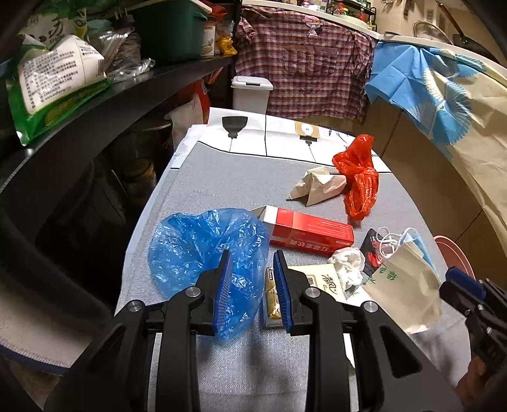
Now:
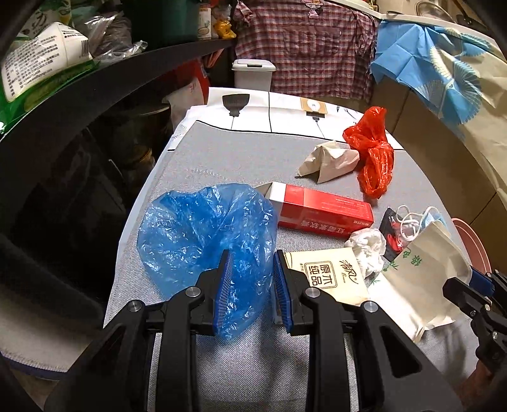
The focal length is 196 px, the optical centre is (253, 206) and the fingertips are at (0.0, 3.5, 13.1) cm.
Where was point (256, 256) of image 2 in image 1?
[250, 271]
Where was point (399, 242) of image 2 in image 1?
[378, 259]
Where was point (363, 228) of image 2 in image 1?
[345, 247]
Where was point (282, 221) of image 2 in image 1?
[274, 240]
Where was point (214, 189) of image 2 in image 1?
[214, 213]
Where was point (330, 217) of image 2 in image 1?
[315, 238]
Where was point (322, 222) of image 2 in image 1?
[308, 242]
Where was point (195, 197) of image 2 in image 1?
[198, 219]
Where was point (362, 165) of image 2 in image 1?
[349, 189]
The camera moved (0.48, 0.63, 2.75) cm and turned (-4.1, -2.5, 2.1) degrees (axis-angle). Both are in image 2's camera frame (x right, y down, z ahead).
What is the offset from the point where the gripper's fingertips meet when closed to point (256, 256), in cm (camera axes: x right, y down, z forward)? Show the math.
In image 1: (250, 271)
Lens distortion: small
With the camera's turn undone = (250, 271) rotated by (4.1, 2.5, -2.1) degrees = (261, 256)
Shift in x = 261 - 256 = 5 px, too small to triangulate
Depth by eye ~ 11.7 cm
Right of the camera = (x - centre x) * depth / focal length = (256 - 253) * 11.7 / 196 = 0.2 cm
Down from the camera = (y - centre y) * depth / focal length = (256 - 206) * 11.7 / 196 = 3.0 cm
From the fingertips = (right, down, depth) - fingertips = (0.2, 3.0, 11.7) - (0.0, 3.5, 13.1) = (0.2, -0.5, -1.4) cm
Would closing now pinch that exact spot? yes
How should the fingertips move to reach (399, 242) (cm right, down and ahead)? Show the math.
In image 1: (378, 259)
Lens distortion: too large to triangulate
Depth by eye ~ 17.3 cm
Right of the camera ~ 16.4 cm
Down from the camera ~ 4.1 cm
From the fingertips = (right, down, depth) - fingertips = (16.4, 4.1, 17.3) - (0.0, 3.5, 13.1) = (16.4, 0.6, 4.2) cm
Would closing now pinch that exact spot? no
